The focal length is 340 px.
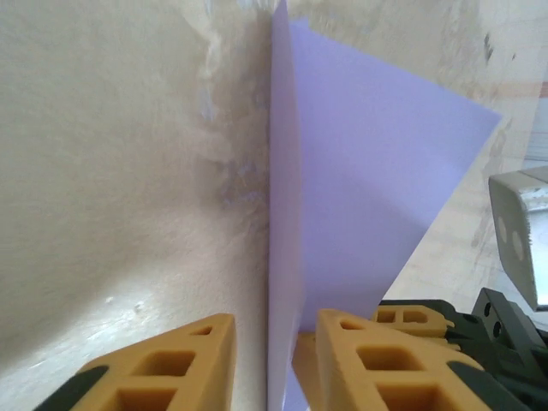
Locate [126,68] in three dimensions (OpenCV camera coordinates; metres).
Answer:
(-0.039, -0.037, 0.090)

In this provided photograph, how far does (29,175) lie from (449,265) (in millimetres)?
374

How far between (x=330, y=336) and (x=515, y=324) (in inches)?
4.14

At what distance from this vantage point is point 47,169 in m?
0.082

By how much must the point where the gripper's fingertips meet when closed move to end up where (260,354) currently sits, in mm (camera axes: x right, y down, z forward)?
(-5, 37, 63)

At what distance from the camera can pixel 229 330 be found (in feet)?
0.272

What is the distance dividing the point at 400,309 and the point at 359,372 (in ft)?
0.328

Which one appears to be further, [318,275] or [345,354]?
[318,275]

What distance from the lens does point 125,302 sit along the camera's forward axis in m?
0.104

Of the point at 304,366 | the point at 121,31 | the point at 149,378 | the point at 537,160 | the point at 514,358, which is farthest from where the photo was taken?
the point at 537,160

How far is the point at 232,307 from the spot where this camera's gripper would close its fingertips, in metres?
0.048

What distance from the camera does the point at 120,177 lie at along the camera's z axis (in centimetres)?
9.5

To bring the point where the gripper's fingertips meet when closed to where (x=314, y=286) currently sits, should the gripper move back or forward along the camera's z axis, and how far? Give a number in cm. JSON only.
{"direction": "forward", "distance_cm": 3.6}

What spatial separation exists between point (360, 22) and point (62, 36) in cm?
13.3

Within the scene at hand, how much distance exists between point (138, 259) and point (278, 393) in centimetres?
9.8

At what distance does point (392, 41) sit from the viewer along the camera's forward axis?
0.603 feet

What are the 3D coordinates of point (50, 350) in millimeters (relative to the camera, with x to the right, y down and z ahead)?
(-61, 41, 91)

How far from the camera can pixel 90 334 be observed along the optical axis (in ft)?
0.322

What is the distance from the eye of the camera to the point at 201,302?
12.6 centimetres

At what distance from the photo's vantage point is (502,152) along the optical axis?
42.2 centimetres

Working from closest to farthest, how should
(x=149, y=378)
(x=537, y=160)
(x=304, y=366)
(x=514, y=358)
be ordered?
(x=149, y=378), (x=514, y=358), (x=304, y=366), (x=537, y=160)

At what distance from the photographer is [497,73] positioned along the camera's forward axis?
33.7 cm

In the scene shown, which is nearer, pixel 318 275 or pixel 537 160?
pixel 318 275

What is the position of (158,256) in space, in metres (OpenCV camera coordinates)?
(-0.037, 0.017, 0.109)

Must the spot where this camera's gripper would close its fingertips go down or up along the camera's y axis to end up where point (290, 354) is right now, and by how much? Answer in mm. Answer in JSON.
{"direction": "down", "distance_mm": 30}

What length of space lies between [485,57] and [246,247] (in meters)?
0.306
